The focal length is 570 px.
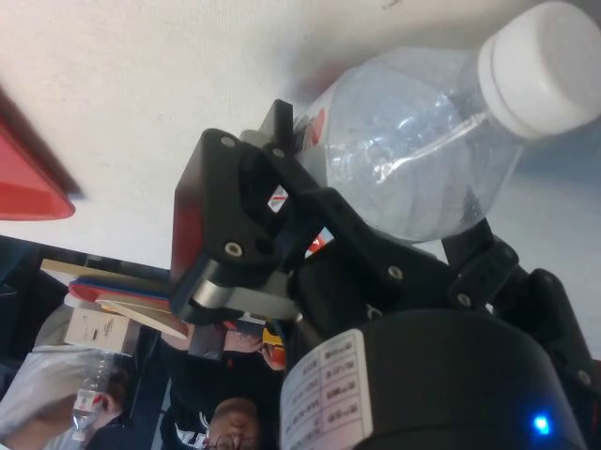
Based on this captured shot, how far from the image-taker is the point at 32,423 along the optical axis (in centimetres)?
144.5

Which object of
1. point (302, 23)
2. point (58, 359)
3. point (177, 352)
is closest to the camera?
point (302, 23)

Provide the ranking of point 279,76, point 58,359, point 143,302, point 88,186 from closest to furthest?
point 279,76 → point 88,186 → point 143,302 → point 58,359

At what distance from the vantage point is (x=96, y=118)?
0.998 ft

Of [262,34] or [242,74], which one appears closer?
[262,34]

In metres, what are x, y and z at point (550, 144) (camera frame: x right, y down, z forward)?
(0.104, -0.038, 0.240)

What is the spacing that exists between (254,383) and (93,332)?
2.147 ft

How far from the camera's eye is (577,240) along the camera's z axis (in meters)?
0.338

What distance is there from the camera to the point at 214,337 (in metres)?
1.351

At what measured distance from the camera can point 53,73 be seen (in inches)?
10.45

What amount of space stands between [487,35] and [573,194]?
0.425 ft

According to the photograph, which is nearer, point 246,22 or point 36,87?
point 246,22

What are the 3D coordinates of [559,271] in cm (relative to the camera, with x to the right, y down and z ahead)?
(17.8, 2.5, 40.0)

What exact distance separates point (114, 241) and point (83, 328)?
92.9 centimetres

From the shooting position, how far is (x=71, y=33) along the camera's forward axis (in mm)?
230

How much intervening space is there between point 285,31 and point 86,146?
191mm

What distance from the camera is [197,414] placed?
217.4 centimetres

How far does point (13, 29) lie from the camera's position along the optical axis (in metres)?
0.236

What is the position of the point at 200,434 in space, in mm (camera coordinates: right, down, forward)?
(-391, 766, 2203)

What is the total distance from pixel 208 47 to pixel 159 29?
0.019 metres

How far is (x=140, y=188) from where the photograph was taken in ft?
1.325

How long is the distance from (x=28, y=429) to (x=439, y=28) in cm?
155.6

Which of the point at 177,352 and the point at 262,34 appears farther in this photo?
the point at 177,352
